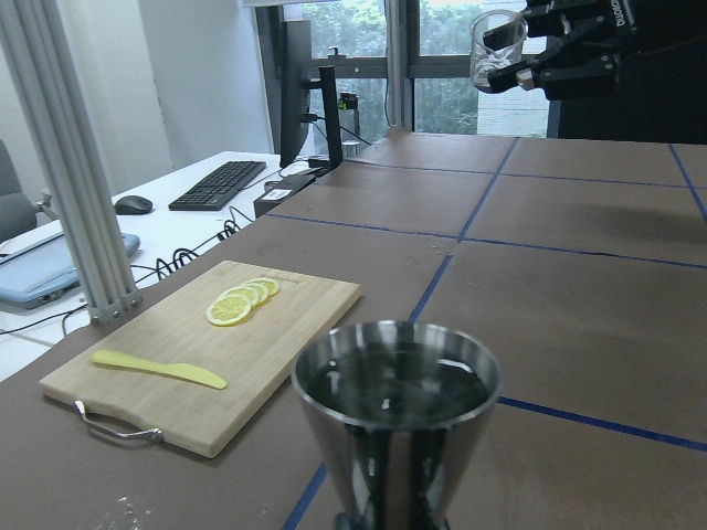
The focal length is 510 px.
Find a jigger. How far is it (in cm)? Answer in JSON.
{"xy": [399, 394], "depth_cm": 17.1}
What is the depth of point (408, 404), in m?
0.169
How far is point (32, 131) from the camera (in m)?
0.568
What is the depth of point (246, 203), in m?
1.402
